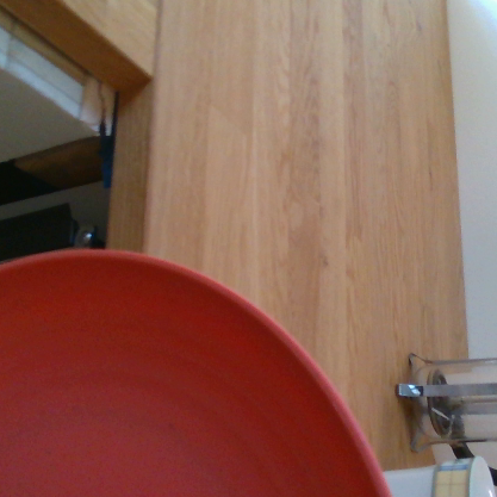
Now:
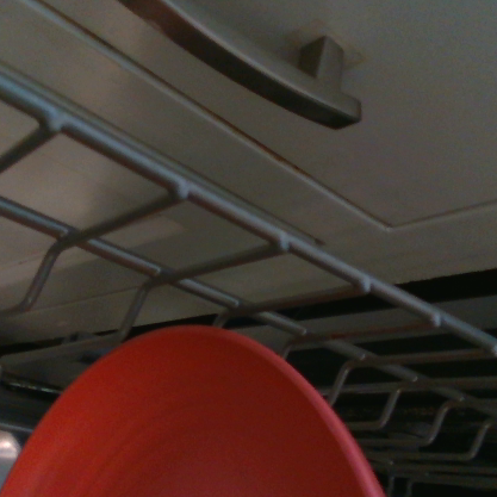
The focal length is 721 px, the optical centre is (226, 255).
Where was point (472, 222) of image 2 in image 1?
out of view
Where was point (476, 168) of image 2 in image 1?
out of view
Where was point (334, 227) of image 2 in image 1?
out of view
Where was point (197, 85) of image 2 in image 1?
out of view
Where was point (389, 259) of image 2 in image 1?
out of view
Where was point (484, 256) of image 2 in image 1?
out of view
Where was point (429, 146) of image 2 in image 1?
out of view
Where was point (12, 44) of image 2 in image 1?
out of view
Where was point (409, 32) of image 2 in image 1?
out of view
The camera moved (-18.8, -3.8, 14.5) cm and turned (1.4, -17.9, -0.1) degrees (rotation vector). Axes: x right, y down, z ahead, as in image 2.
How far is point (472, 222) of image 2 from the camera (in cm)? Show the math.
Match in image 1: out of view, so can't triangulate
Estimated depth ~ 33.1 cm
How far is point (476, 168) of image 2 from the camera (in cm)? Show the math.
Match in image 1: out of view, so can't triangulate
Estimated depth ~ 29.0 cm
